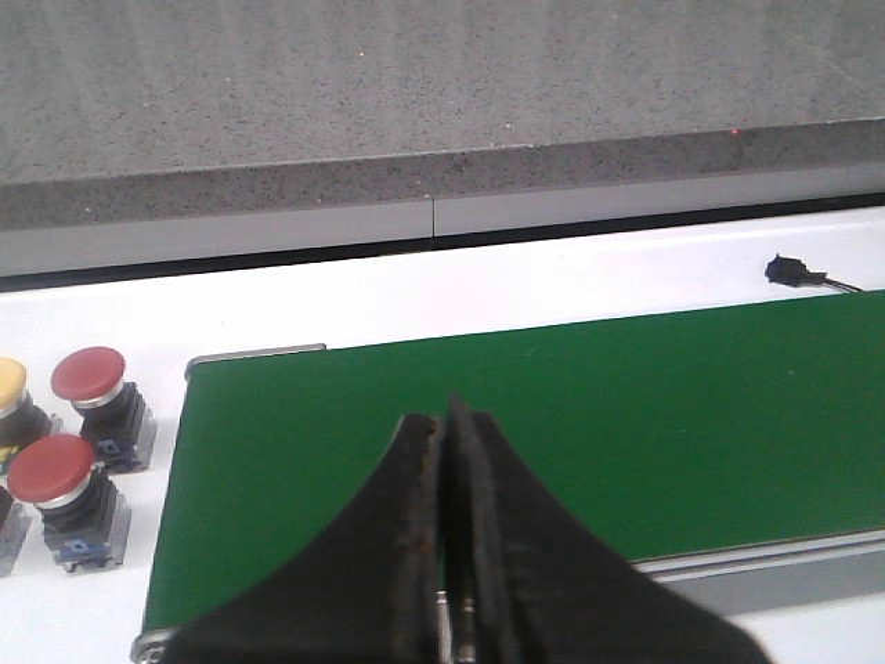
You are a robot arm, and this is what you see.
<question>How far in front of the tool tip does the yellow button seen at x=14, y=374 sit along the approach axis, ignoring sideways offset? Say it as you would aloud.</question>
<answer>Twenty-five centimetres.</answer>
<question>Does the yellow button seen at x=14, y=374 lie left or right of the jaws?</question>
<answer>Left.</answer>
